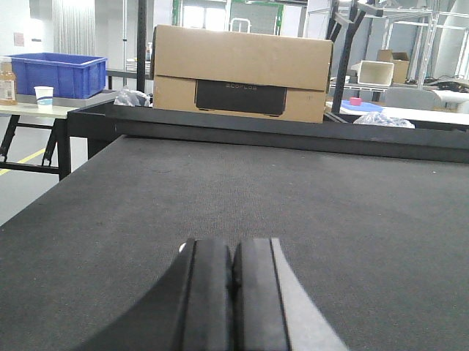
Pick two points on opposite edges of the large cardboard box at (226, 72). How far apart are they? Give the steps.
Actual size: about 44.7 cm
Opposite edges: (154, 66), (327, 82)
Size in the image = sqrt((327 - 154)^2 + (82 - 66)^2) = 174 px
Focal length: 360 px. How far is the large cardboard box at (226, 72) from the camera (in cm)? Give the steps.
Depth = focal length * actual size / size in the image = 360 * 44.7 / 174 = 92.5 cm
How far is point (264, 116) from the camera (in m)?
0.95
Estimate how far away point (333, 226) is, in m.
0.52
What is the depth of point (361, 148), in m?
0.95
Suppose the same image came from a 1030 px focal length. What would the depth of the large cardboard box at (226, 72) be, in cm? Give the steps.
Depth = focal length * actual size / size in the image = 1030 * 44.7 / 174 = 264.6 cm
